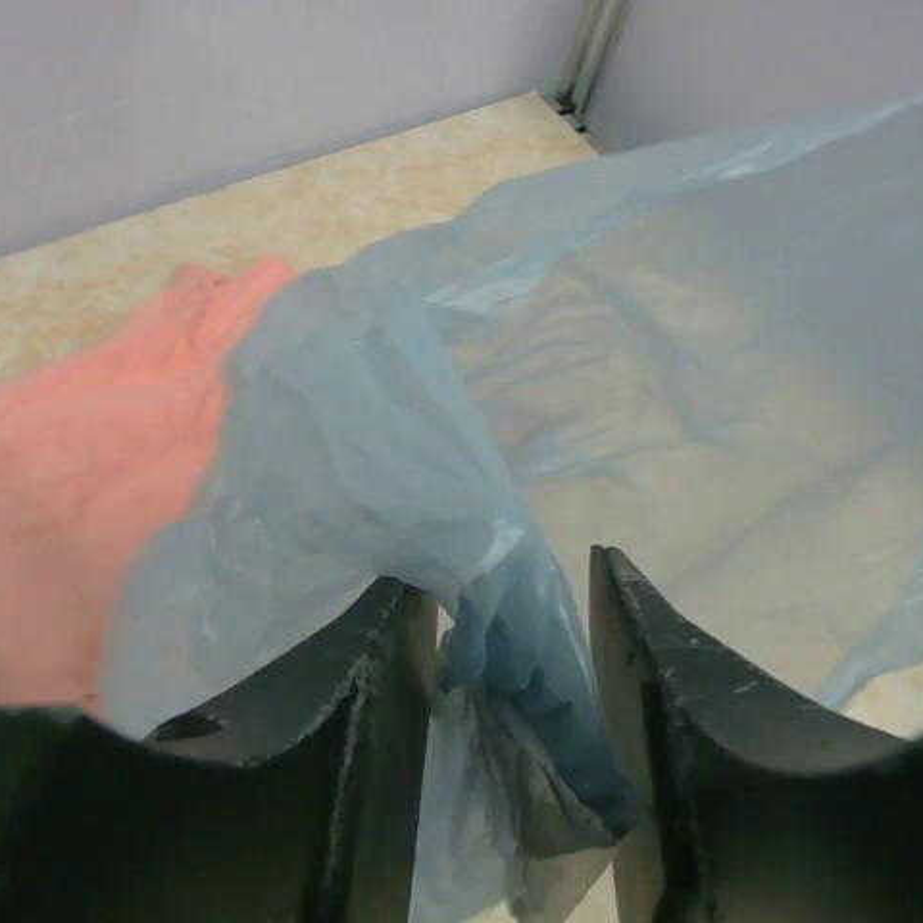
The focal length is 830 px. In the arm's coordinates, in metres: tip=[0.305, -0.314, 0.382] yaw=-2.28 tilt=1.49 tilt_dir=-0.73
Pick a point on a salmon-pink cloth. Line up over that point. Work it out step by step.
Salmon-pink cloth: pixel (41, 466)
Going straight down, the gripper lands at: (358, 885)
Error right in the image ≈ -0.212 m
Error up in the image ≈ 0.210 m
Image right, in the arm's axes = (cos(yaw), sin(yaw)) = (cos(-2.28), sin(-2.28)) = (-0.651, -0.759)
Image up, in the arm's axes = (-sin(yaw), cos(yaw)) = (0.759, -0.651)
Move = error right * image right + error up * image up = -0.212 * (-0.651, -0.759) + 0.210 * (0.759, -0.651) = (0.297, 0.024) m
Goal = tip + move = (0.305, -0.314) + (0.297, 0.024) = (0.602, -0.290) m
Distance to move = sqrt(0.297^2 + 0.024^2) = 0.298 m
Lined up already (within 0.02 m)? 0.298 >= 0.02, so no
